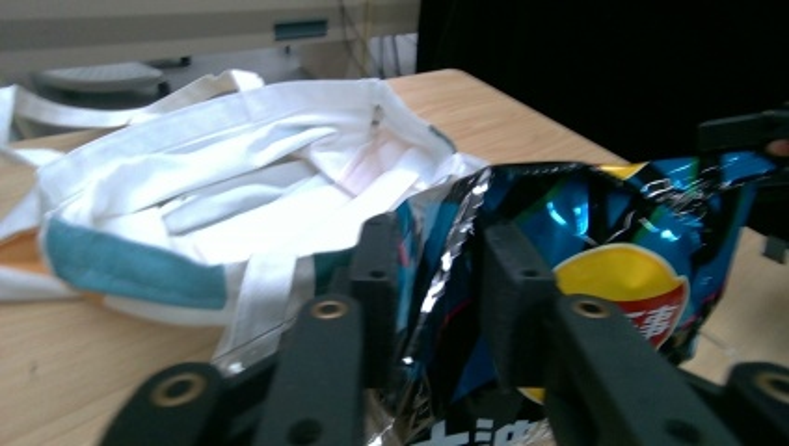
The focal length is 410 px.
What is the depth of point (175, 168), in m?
0.352
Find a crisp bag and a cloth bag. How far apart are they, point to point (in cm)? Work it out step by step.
Crisp bag: pixel (631, 227), depth: about 12.4 cm
Cloth bag: pixel (181, 216), depth: about 33.9 cm
Offset across the image: about 25.3 cm
Depth offset = 33.9 - 12.4 = 21.5 cm
Distance = sqrt(offset across the image^2 + depth offset^2) = sqrt(25.3^2 + 21.5^2) = 33.2 cm
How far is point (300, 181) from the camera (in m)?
0.402
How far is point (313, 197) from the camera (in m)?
0.391
